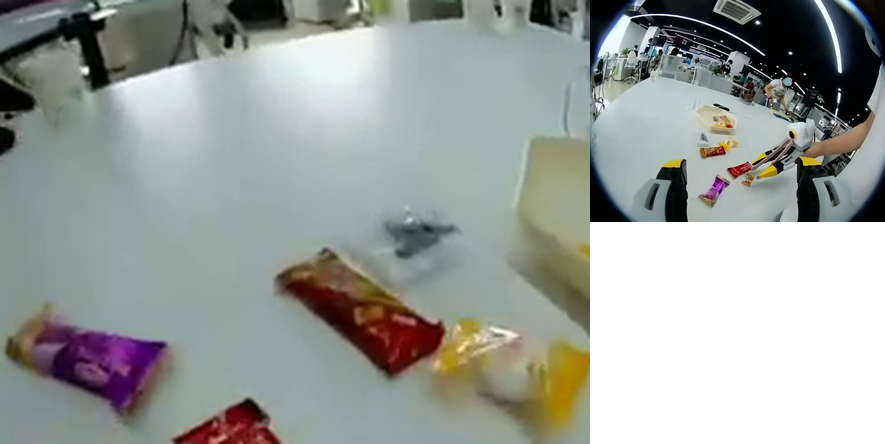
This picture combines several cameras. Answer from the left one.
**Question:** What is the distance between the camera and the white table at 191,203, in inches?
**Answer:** 12.9in

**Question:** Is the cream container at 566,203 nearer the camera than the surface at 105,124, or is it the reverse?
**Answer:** the cream container at 566,203

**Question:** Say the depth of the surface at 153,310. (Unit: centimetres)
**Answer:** 24.1cm

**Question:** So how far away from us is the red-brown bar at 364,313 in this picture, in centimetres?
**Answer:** 21.9cm

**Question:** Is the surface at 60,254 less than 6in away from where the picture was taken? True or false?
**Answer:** false

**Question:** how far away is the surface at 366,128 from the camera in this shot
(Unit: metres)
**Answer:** 0.423m

